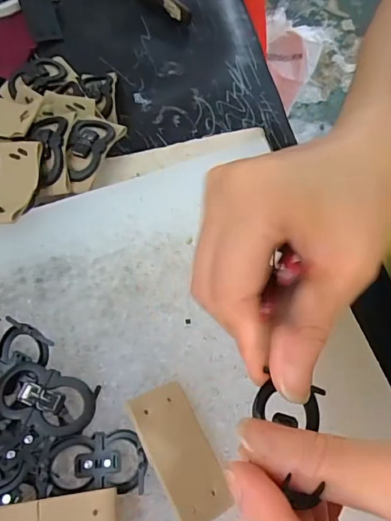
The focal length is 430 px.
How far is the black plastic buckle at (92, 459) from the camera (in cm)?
19.7
